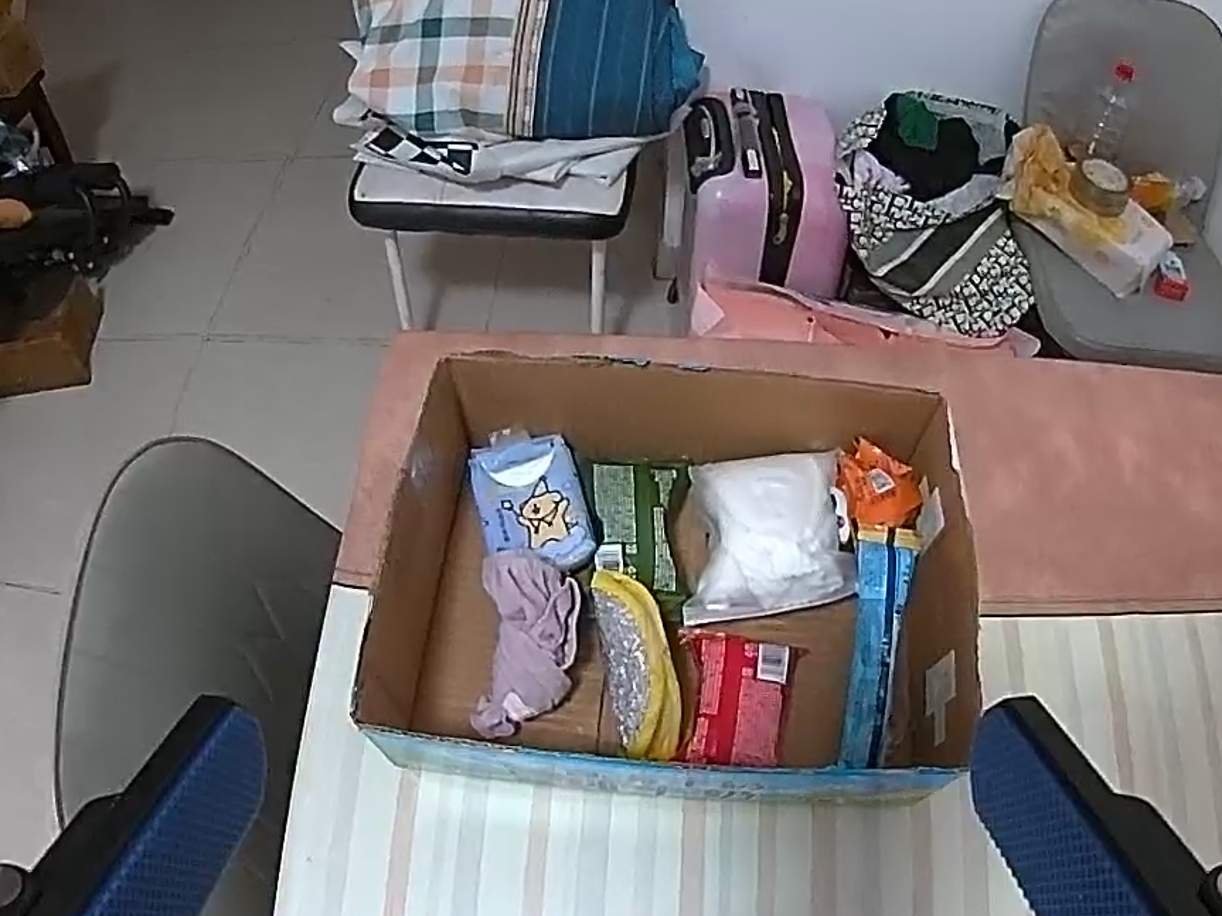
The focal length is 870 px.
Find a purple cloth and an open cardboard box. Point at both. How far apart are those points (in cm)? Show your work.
Purple cloth: at (530, 642), depth ≈ 51.5 cm
Open cardboard box: at (409, 564), depth ≈ 53.2 cm
Gap in the image plane ≈ 9.0 cm
Depth gap = 53.2 − 51.5 = 1.7 cm
Total distance = √(gap in the image plane² + depth gap²) = √(9.0² + 1.7²) = 9.2 cm
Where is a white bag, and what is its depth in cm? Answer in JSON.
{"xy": [771, 535], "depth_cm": 55.2}
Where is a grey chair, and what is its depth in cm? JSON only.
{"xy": [183, 606], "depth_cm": 52.2}
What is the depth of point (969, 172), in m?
1.280
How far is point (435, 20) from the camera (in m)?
1.163
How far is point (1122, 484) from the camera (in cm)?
63.9
